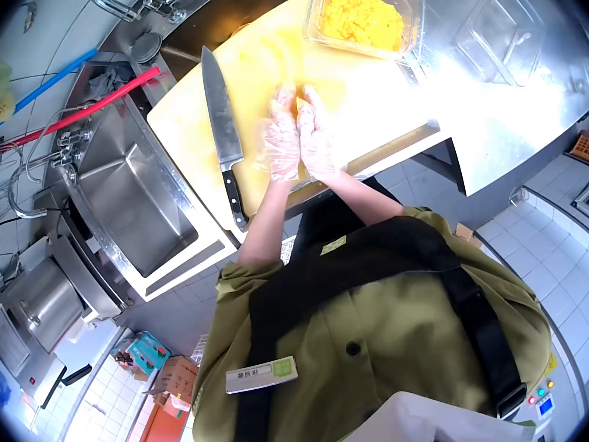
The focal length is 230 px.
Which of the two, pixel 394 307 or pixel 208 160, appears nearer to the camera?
pixel 394 307

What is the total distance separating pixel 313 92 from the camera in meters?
0.310

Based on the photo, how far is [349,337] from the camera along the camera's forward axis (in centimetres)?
18.2

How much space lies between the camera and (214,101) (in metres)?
0.361

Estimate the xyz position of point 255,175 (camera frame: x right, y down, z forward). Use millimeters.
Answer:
(-73, -86, 419)

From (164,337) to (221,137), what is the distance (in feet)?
8.628

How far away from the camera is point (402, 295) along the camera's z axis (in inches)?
7.06

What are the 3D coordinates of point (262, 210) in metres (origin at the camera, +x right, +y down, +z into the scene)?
(-0.050, -0.016, 0.354)

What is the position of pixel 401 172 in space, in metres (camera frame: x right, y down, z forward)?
(0.586, -0.270, 1.135)

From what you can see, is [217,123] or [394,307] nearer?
[394,307]

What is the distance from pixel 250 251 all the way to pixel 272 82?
289 millimetres

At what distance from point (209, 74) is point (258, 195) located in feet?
0.853

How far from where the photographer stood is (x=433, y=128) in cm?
34.4

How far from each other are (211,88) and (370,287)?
41.0cm

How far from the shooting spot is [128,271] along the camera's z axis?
0.610m

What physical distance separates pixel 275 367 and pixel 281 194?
0.250 meters

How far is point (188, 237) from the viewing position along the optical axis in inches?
34.87

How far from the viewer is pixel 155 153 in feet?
1.379

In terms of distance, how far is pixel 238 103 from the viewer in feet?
1.191

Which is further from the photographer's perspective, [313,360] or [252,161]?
[252,161]

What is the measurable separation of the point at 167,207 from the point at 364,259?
84.3cm
